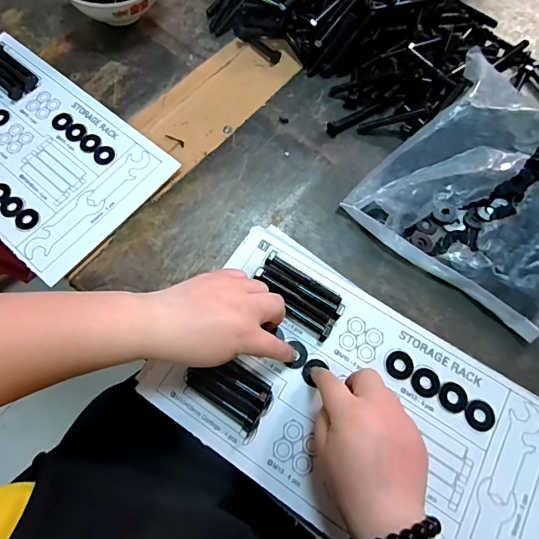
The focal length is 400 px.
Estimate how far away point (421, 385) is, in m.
0.348
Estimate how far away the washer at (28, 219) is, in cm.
42.3
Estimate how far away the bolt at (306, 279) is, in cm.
38.4
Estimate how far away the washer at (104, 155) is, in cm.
45.4
